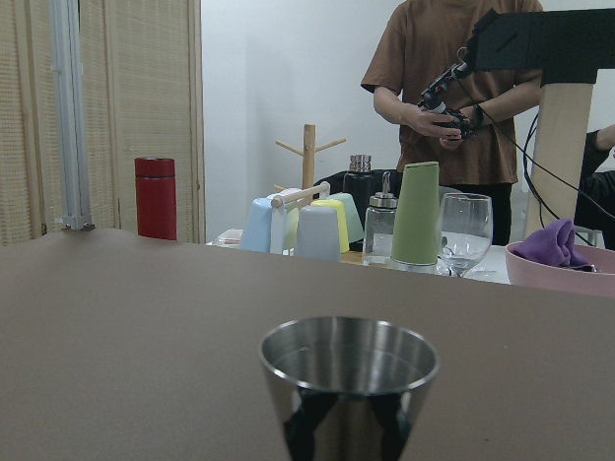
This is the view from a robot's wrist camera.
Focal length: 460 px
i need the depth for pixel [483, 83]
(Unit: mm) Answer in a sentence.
The camera sees pixel [483, 83] at a depth of 1424 millimetres.
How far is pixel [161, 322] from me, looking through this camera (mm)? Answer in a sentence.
Pixel [161, 322] has a depth from the camera of 413 millimetres.
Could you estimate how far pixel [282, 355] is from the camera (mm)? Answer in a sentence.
The range from the camera to pixel [282, 355] is 135 millimetres.
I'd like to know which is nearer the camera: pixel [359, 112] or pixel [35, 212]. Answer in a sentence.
Checking pixel [359, 112] against pixel [35, 212], the one with less depth is pixel [35, 212].
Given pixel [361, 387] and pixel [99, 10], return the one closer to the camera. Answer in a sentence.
For pixel [361, 387] versus pixel [99, 10], closer to the camera is pixel [361, 387].
